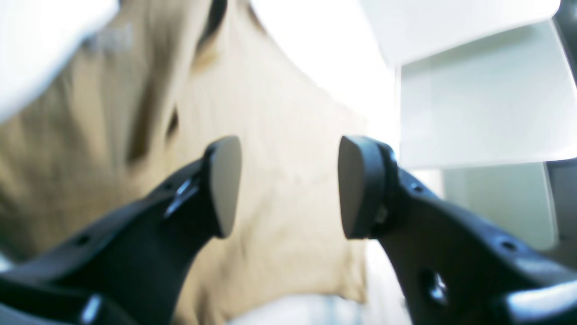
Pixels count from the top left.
The nearer to the camera, of the surface at (x=444, y=73) and the surface at (x=21, y=62), is the surface at (x=21, y=62).
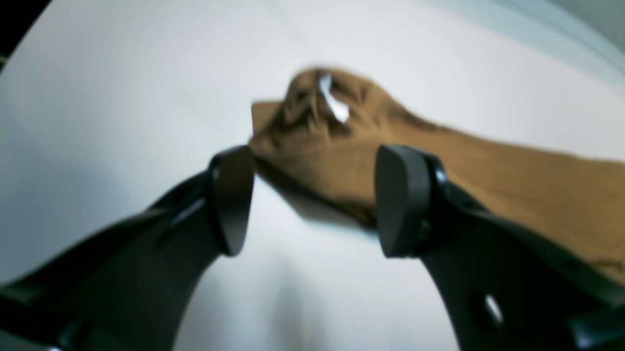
The nearer to the camera, of the surface at (x=169, y=69) and the surface at (x=302, y=18), is the surface at (x=169, y=69).
